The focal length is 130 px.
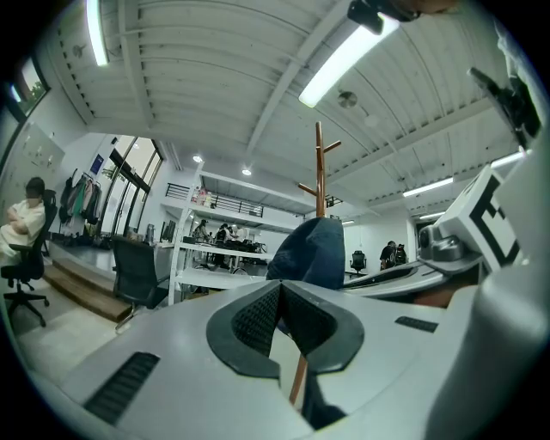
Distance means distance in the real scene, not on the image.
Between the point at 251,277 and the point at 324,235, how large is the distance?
194.8cm

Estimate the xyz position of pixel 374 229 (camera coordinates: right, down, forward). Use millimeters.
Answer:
(3572, 431, 4171)

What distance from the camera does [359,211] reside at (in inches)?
176.31

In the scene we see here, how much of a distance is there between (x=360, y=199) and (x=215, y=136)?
4007 mm

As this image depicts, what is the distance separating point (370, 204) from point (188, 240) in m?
4.539

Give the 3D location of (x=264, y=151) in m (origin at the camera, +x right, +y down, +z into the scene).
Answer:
(-0.263, -1.267, 2.291)

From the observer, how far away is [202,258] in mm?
4319

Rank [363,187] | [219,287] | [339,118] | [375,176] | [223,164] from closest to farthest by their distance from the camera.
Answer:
[219,287]
[339,118]
[375,176]
[363,187]
[223,164]

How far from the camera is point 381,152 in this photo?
5.536 feet

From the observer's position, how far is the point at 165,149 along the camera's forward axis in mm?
4201

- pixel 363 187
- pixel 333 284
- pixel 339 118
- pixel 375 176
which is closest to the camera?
pixel 333 284

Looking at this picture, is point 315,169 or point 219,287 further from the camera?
point 315,169

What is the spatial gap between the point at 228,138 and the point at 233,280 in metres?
2.276

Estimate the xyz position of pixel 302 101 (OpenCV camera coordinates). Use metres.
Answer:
(0.246, -1.161, 1.019)

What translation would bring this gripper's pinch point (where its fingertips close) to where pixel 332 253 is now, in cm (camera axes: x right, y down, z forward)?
(5.1, -1.6, 2.2)

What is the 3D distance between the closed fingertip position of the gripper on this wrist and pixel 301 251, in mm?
53

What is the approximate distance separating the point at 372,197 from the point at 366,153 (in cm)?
199.4

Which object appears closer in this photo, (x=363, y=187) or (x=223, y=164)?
(x=363, y=187)

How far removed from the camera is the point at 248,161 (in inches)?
89.46

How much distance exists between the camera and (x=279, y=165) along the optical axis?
8.103 ft

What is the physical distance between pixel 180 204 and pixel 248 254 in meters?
6.678

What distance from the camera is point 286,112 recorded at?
1.448 meters

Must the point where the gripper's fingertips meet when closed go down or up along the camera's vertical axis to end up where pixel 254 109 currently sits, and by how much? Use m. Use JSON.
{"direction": "up", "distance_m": 1.527}

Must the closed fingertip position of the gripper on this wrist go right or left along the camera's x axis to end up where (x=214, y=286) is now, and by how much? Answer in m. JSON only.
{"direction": "left", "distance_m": 0.644}

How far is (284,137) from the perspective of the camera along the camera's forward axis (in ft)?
6.278

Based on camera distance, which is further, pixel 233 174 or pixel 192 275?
pixel 233 174

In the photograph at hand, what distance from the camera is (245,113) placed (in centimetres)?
149.5
